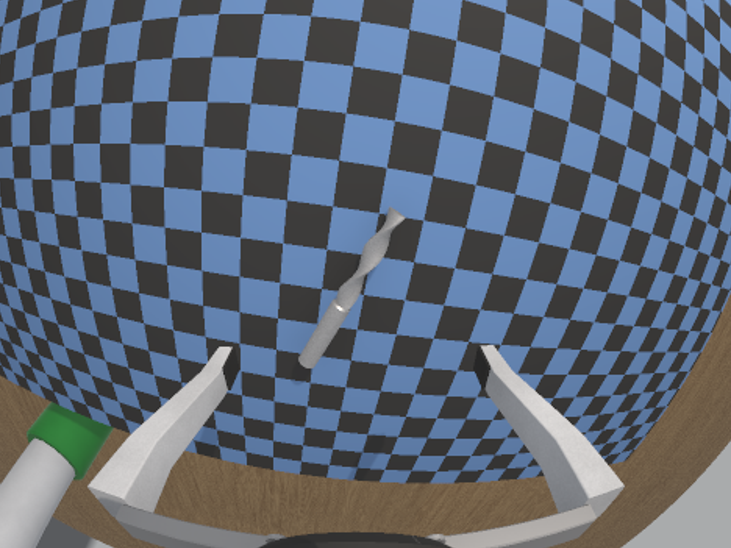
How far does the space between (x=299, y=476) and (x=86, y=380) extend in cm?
159.8

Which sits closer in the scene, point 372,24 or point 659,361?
point 372,24

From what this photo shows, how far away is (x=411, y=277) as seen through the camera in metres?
0.19

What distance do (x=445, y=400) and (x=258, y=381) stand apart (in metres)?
0.13

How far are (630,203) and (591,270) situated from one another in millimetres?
50

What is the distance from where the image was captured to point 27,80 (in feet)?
0.40

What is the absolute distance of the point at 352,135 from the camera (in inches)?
6.12

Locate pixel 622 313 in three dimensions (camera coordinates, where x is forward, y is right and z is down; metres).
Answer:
(0.204, 0.185, 0.029)

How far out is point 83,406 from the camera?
236mm

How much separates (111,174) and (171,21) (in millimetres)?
91

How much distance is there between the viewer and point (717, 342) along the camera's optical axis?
132.9 centimetres

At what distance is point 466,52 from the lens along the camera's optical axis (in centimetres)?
13.9

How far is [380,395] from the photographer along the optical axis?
0.730 ft

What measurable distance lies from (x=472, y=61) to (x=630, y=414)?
0.34 meters

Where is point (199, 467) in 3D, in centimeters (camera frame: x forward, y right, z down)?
(151.9, -86.6, 103.9)

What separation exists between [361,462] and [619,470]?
8.777ft

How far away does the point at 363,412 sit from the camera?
22.9cm

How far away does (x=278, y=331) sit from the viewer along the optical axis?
0.655 feet

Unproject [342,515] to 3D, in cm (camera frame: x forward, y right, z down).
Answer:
(171.7, -11.2, 142.1)
